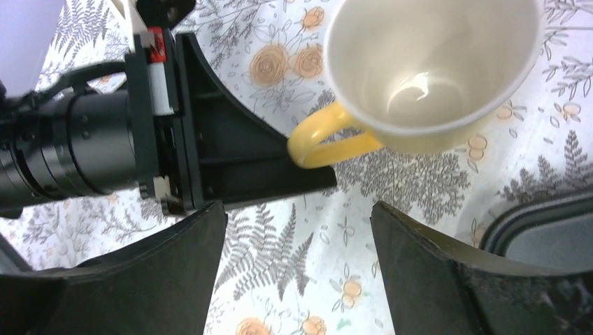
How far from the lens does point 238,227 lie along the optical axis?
266mm

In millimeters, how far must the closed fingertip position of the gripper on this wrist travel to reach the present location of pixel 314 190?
27

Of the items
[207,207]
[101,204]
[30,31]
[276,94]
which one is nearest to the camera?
[207,207]

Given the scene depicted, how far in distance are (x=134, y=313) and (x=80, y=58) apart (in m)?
0.453

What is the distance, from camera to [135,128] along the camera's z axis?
0.463 feet

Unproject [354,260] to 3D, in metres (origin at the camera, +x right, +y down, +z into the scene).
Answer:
(0.040, 0.066, 0.222)

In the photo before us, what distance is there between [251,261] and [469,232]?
0.168 metres

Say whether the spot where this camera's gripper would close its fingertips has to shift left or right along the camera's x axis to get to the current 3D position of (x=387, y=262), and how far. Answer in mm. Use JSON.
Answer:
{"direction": "right", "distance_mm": 37}

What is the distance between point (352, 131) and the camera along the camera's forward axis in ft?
0.761

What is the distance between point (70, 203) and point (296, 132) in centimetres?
36.6

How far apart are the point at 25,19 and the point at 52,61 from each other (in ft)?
0.287

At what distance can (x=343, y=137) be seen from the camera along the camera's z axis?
0.235 m

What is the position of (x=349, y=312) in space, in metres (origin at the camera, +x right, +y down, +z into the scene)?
(0.037, 0.103, 0.219)

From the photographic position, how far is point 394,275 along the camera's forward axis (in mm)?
113

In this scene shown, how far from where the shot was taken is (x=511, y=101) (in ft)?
0.627

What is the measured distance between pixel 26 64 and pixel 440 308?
622mm

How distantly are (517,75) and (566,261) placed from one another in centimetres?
12.8

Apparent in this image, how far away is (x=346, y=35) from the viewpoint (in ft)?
0.468

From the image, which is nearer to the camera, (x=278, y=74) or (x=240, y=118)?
(x=240, y=118)

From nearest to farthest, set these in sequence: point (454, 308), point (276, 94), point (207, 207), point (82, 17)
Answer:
point (454, 308), point (207, 207), point (276, 94), point (82, 17)

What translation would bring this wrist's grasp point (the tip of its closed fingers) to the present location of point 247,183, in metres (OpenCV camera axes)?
(-0.027, -0.012, 0.016)

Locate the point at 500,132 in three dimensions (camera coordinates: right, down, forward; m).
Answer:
(0.129, -0.024, 0.192)

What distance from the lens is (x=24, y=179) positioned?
14.8 cm

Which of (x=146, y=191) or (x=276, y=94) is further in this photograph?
(x=276, y=94)

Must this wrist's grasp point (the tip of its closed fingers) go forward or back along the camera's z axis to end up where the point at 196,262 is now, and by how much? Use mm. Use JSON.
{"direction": "back", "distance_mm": 42}

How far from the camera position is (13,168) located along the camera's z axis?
14.5 centimetres

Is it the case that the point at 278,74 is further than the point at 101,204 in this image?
No
